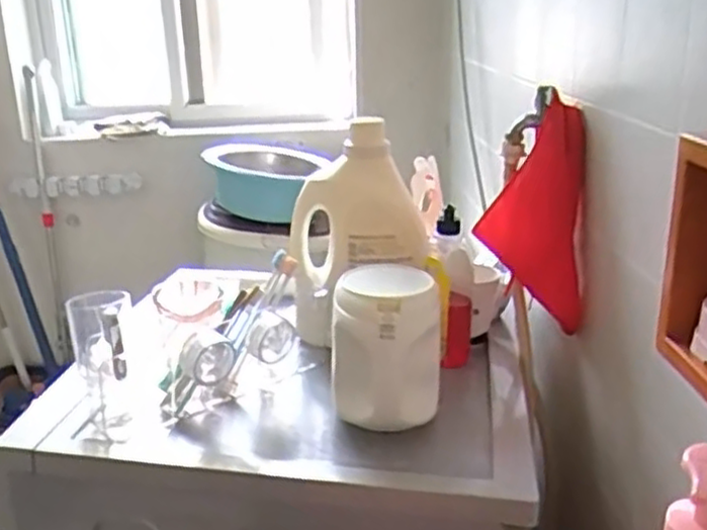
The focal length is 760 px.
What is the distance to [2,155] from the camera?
83.10 inches

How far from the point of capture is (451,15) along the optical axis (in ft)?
5.049

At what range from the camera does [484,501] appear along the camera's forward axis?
0.738 m

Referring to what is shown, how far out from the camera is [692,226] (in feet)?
1.507

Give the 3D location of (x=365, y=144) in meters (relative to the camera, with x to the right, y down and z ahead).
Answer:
(0.016, -0.158, 0.993)

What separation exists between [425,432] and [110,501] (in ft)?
1.157

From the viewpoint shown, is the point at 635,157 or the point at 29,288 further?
the point at 29,288

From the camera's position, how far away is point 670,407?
82.4 cm

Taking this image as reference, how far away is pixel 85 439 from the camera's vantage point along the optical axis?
0.819 meters

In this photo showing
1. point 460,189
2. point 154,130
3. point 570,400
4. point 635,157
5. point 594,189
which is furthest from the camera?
point 154,130

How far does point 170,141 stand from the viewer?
2.057m

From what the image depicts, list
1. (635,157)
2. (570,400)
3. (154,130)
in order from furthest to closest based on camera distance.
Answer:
(154,130), (570,400), (635,157)

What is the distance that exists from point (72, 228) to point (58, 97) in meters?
0.387

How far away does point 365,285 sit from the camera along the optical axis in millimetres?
832

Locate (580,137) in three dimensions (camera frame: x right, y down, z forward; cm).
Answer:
(26.7, -15.1, 91.3)

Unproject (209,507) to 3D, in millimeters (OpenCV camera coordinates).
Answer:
(-155, 261, 810)

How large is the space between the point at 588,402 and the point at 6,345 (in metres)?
1.854

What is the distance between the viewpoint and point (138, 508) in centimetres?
80.8

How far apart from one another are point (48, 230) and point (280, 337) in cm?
155.5

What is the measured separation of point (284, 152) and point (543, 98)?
1.240m

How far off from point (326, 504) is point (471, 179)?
0.981 metres

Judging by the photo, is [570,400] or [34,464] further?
[570,400]

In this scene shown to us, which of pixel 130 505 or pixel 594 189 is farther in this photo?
pixel 594 189
